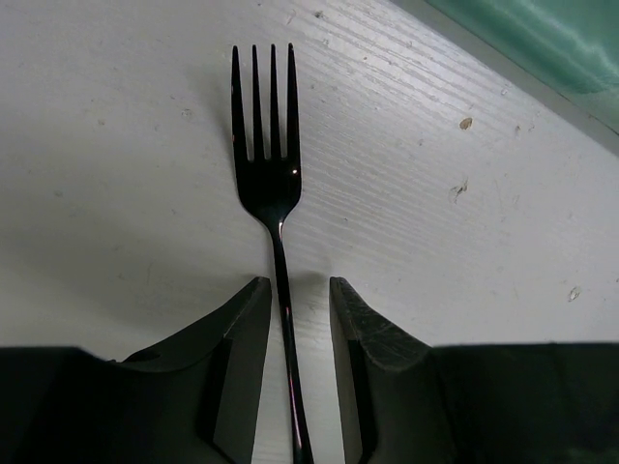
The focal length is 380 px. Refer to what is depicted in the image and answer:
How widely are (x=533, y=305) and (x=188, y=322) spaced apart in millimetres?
162

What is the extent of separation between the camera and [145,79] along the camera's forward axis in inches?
4.80

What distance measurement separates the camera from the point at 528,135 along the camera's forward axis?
0.514 feet

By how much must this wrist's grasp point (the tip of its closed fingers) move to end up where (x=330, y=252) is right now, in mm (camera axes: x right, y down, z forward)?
(13, -10, 4)

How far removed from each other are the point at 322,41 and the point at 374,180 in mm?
53

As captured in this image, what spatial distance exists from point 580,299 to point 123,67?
22.5 cm

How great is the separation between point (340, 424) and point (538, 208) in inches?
5.51

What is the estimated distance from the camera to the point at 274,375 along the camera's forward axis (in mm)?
166

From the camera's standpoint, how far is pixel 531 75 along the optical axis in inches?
5.87

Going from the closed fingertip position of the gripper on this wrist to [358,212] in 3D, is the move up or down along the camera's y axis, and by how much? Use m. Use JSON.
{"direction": "up", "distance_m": 0.026}

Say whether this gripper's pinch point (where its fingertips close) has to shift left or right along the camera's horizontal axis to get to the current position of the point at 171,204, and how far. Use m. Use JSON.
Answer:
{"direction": "left", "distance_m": 0.045}

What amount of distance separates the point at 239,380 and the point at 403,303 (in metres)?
0.10

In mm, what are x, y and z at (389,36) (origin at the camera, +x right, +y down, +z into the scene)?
(28, -72, 134)

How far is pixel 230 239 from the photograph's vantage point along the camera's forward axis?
144 millimetres

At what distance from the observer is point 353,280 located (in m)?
0.16

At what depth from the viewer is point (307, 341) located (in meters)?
0.16

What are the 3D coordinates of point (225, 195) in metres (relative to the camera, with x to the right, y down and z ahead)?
(-0.032, -0.015, 0.138)

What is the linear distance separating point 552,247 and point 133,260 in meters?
0.18

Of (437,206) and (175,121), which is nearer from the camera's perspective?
(175,121)

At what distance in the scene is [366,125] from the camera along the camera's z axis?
0.14 metres

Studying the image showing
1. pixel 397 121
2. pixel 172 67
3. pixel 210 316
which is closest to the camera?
pixel 210 316

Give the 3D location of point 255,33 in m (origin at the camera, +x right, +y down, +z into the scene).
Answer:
(-0.019, -0.068, 0.125)

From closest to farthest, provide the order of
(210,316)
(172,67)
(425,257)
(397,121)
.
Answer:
(210,316), (172,67), (397,121), (425,257)

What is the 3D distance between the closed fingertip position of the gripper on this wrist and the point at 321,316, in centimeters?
2.4

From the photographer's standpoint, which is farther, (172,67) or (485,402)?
(172,67)

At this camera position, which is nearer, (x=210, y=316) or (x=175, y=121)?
(x=210, y=316)

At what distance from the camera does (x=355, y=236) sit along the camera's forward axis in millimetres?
154
